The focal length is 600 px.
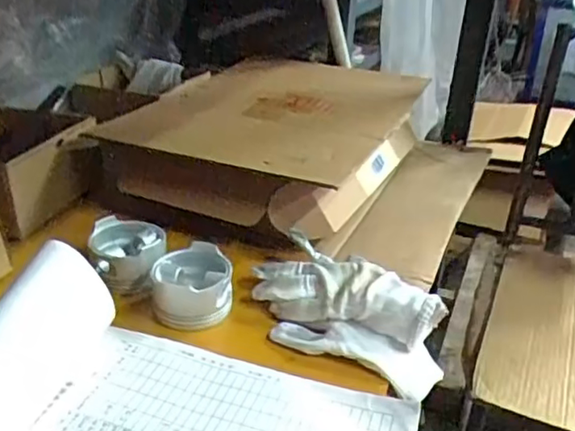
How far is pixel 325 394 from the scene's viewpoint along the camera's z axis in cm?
49.1

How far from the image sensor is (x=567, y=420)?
2.563ft

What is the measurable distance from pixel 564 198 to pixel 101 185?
0.843m

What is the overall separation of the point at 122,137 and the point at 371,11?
656mm

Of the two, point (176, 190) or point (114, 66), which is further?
point (114, 66)

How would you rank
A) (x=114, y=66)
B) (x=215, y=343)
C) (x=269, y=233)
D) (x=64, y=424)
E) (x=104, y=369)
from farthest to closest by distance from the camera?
(x=114, y=66)
(x=269, y=233)
(x=215, y=343)
(x=104, y=369)
(x=64, y=424)

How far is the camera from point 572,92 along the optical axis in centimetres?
263.6

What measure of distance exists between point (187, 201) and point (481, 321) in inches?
22.76

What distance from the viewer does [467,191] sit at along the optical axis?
89.3cm

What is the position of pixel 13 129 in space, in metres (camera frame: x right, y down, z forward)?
(-0.385, -0.121, 0.847)

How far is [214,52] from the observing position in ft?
4.425

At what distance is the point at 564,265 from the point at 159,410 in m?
0.872

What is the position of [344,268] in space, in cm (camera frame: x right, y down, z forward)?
(5.7, 5.3, 60.0)

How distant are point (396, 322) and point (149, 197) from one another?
33.8cm

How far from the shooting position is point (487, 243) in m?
1.907

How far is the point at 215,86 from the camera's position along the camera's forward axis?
909 mm

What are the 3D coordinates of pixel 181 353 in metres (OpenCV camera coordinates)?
(-0.092, 0.120, 0.521)

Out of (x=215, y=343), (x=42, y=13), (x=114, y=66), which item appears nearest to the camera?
(x=215, y=343)

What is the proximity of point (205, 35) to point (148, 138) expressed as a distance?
0.674 metres

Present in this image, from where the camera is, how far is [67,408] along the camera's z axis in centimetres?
46.3

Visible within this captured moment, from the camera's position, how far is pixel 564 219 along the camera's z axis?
46.26 inches

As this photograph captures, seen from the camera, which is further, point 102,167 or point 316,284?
point 102,167

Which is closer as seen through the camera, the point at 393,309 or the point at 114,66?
the point at 393,309
